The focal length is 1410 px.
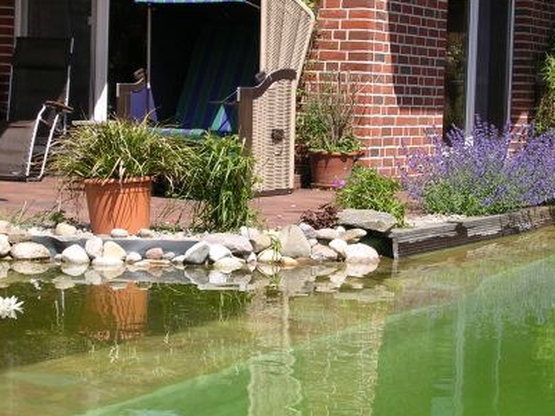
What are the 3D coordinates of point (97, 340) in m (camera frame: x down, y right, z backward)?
(0.57, -0.78, -6.09)

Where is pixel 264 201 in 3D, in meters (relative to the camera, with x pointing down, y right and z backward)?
(-0.05, -0.10, -10.74)

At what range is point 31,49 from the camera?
1272cm

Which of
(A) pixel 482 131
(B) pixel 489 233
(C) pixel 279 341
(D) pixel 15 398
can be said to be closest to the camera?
(D) pixel 15 398

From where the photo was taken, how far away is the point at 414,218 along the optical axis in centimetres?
1013

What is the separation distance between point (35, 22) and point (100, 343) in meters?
7.76

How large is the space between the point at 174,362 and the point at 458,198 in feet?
16.8

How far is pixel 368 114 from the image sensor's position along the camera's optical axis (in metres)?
12.0

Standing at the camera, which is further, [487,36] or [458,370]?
[487,36]

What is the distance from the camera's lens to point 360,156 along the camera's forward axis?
12003 mm

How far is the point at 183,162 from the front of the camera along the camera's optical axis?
8.76 m

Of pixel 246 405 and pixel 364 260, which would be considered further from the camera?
pixel 364 260

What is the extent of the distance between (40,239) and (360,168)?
2326 mm

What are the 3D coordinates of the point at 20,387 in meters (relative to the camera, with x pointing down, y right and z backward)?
(0.66, -0.94, -5.16)

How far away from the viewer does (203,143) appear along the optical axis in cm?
893

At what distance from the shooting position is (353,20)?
1193 cm

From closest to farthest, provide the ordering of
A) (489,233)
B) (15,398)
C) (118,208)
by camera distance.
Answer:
(15,398) < (118,208) < (489,233)

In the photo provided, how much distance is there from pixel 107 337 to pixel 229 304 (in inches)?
41.6

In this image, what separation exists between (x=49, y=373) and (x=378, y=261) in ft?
12.5

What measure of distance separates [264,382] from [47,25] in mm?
8427

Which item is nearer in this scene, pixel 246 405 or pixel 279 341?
pixel 246 405

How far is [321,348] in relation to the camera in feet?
19.9

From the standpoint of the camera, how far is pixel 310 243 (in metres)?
8.81
